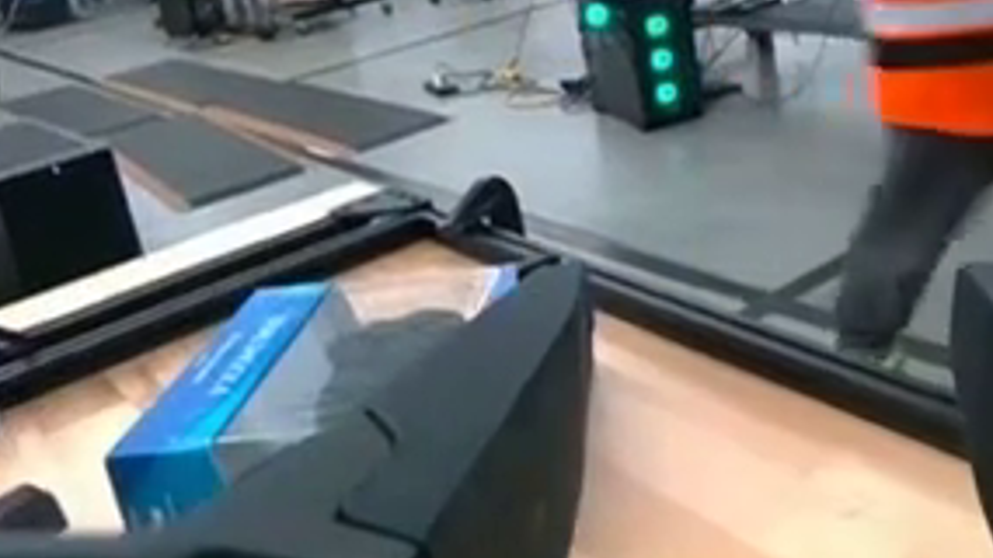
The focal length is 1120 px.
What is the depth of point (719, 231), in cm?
275.7
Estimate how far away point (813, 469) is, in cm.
48.3
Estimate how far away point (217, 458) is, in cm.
48.0
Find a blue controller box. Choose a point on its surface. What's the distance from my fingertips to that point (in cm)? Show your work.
Where the fingertips would meet: at (764, 327), depth ≈ 10.9 cm
Blue controller box: at (315, 347), depth ≈ 56.0 cm
Ahead = object depth - fingertip depth = 56.0 - 10.9 = 45.1 cm
Right of the fingertips ≈ -18.2 cm
Down from the fingertips ≈ 8.7 cm
Straight-line distance = √(ahead² + right² + down²) = √(45.1² + (-18.2)² + 8.7²) = 49.4 cm
